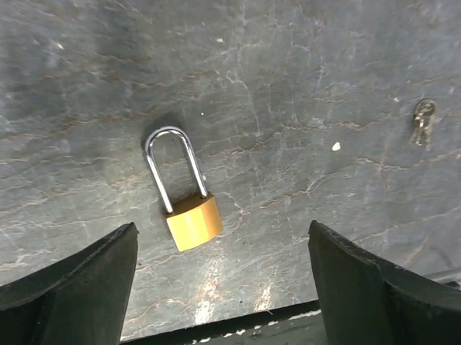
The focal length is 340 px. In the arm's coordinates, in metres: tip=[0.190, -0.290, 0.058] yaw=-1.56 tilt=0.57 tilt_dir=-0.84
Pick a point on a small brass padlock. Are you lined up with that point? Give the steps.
Small brass padlock: at (193, 216)
Spot straight below the gripper: (182, 181)
Offset right in the picture ≈ 0.001 m
Offset up in the picture ≈ -0.016 m
Picture right, in the arm's axes = (cos(yaw), sin(yaw)) = (cos(-1.56), sin(-1.56)) = (0.011, -1.000)
Picture up, in the arm's axes = (-sin(yaw), cos(yaw)) = (1.000, 0.011)
Move = offset right · picture right + offset up · picture up = 0.001 · (0.011, -1.000) + (-0.016) · (1.000, 0.011) = (-0.016, -0.001) m
New position = tip + move = (0.190, -0.290) + (-0.016, -0.001) = (0.174, -0.291) m
Distance to move = √((-0.016)² + (-0.001)²) = 0.016 m
Lined up (within 0.02 m)? 0.016 < 0.02, so yes
